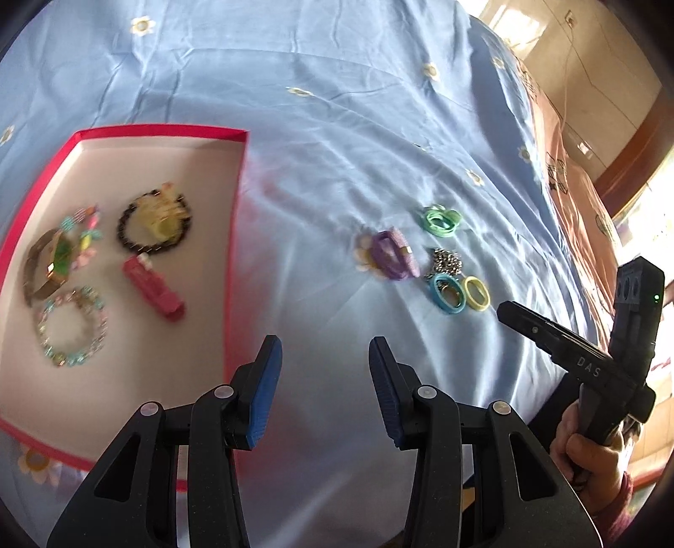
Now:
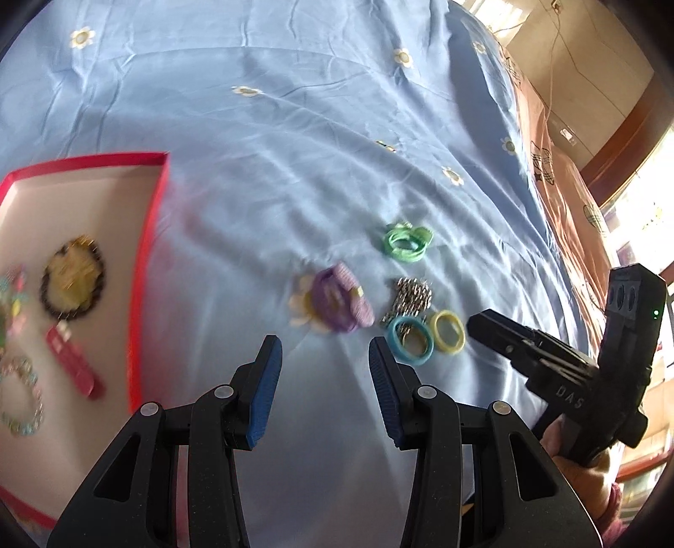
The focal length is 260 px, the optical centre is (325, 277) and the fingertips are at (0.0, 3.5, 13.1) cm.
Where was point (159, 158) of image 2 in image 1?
[240, 134]
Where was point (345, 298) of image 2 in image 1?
[397, 254]
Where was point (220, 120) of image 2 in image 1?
[283, 113]
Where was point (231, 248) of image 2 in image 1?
[305, 209]
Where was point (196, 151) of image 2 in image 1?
[268, 135]
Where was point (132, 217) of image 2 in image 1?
[216, 177]
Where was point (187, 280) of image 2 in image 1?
[270, 230]
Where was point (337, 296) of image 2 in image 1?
[391, 254]
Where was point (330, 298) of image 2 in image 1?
[386, 253]
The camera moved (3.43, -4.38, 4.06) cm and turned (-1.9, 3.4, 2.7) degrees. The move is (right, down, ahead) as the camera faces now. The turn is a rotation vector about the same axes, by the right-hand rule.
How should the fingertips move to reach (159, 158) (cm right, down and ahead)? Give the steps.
Same point in image 1: (240, 134)
Lens distortion: too large to triangulate
Depth by eye ≈ 16.7 cm
Right of the camera ≈ -13.8 cm
Down from the camera ≈ -9.9 cm
Offset = (right, down, depth) - fingertips = (-13.8, -9.9, 16.7) - (0.0, 3.5, 13.1) = (-13.8, -13.4, 3.6) cm
Would the fingertips close on that exact spot? no
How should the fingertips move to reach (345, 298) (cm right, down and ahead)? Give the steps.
Same point in image 1: (397, 254)
Lens distortion: small
With the camera's turn undone = (397, 254) rotated by (1.9, -3.4, -2.7) degrees = (380, 243)
Disparity in y = 243 - 298 = -55 px
Pixels from centre = 243 - 277 = -34 px
Depth = (focal length × move down - pixels from centre × move ahead) / disparity = (260 × (-4.38) - (-34) × 4.06) / (-55) = (-1138.8 - (-138.04)) / (-55) = -1000.76 / (-55) = 18.2 cm
Right of the camera = (x - centre x) × depth / focal length = (345 - 325) × 18.2 / 260 = 1.4 cm
Down from the camera = (y - centre y) × depth / focal length = (298 - 277) × 18.2 / 260 = 1.5 cm
Offset = (right, down, depth) - fingertips = (1.4, 1.5, 18.2) - (0.0, 3.5, 13.1) = (1.4, -2.0, 5.1) cm
Would the fingertips close on that exact spot? no
